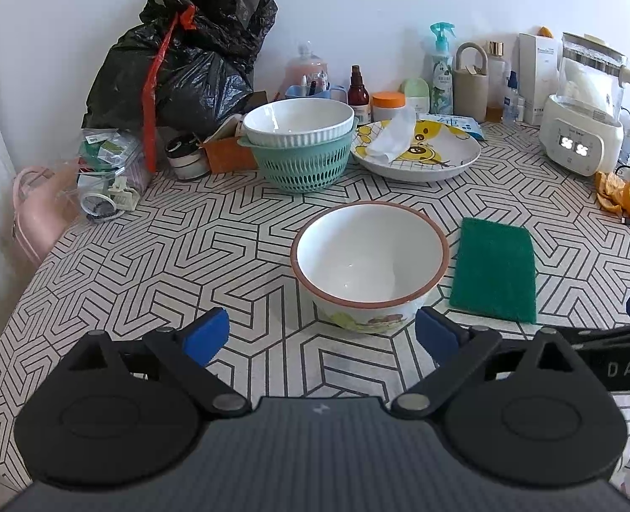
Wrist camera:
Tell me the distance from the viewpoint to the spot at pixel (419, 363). 0.219 m
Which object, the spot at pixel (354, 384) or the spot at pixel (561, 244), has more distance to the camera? the spot at pixel (561, 244)
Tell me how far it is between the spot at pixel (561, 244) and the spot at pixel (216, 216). 0.436 m
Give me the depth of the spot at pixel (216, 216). 0.402 m
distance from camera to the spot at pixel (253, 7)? 0.408 m
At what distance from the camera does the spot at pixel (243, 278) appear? 0.311 m
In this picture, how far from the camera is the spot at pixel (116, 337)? 0.266 m
